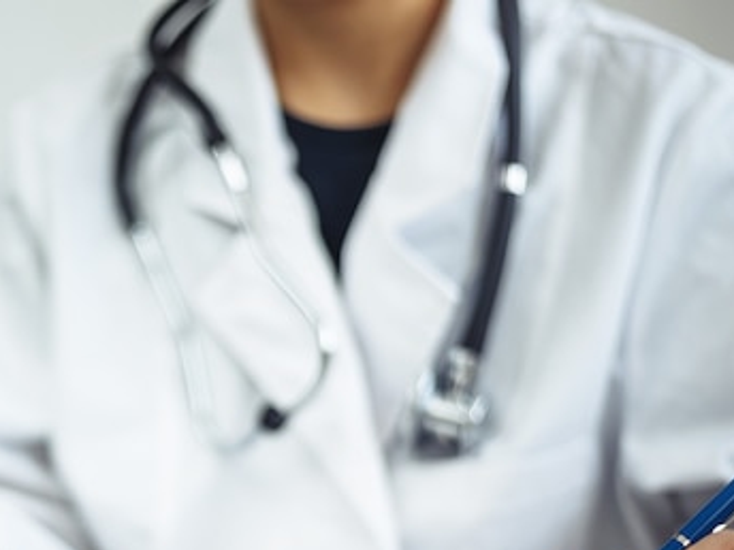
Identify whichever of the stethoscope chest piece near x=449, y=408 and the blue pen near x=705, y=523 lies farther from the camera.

stethoscope chest piece

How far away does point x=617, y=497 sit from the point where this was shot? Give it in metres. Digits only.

1.196

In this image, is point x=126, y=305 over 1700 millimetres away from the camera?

Nope.

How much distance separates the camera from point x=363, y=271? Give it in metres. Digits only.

1.187

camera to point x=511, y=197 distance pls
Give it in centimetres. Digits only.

115.4

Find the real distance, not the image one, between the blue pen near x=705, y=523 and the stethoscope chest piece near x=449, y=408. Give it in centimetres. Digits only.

34.6

